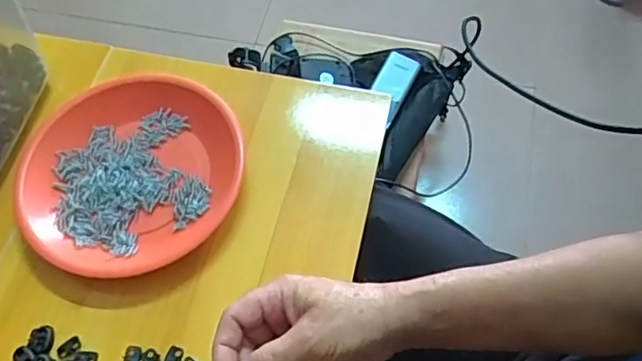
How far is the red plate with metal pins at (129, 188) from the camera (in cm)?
51.1
